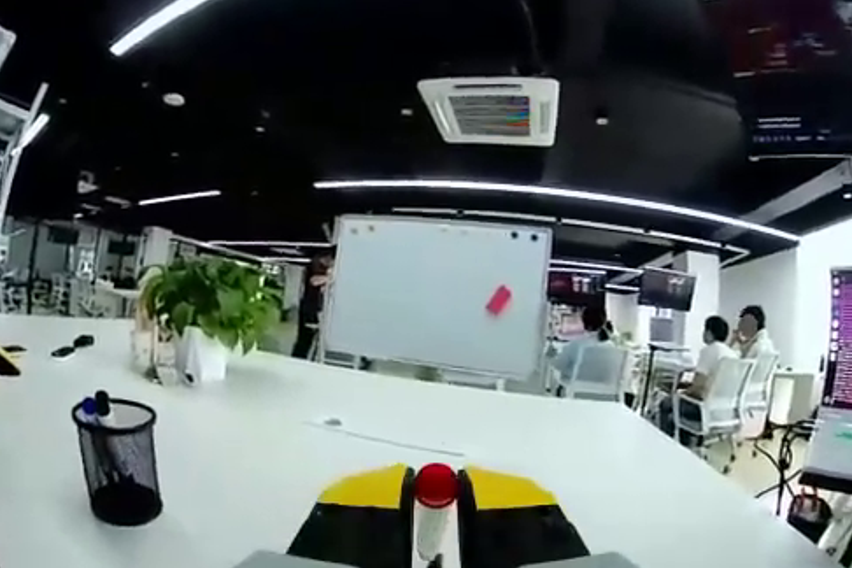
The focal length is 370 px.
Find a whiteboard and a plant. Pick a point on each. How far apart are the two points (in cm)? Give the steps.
Whiteboard: pixel (416, 281), depth ~ 151.5 cm
Plant: pixel (216, 295), depth ~ 72.7 cm
Offset across the image ~ 43.6 cm
Depth offset = 151.5 - 72.7 = 78.8 cm
Straight-line distance = sqrt(offset across the image**2 + depth offset**2) = sqrt(43.6**2 + 78.8**2) = 90.1 cm
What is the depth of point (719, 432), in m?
2.091
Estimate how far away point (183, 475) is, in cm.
33.1
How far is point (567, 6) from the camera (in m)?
1.480
